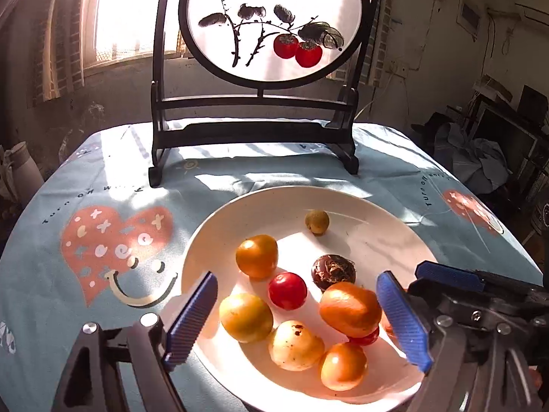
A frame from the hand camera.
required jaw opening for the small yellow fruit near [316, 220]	1.1 inches
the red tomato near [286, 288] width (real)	1.3 inches
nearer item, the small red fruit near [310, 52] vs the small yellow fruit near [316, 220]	The small yellow fruit
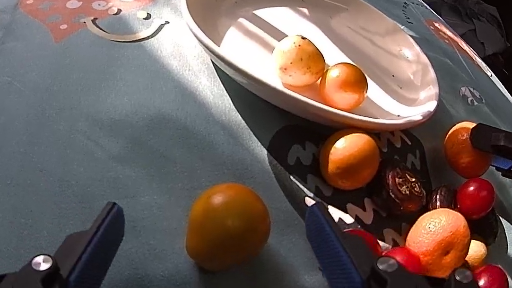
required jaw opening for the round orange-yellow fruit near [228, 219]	1.5 inches
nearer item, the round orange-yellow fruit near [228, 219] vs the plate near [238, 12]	The round orange-yellow fruit
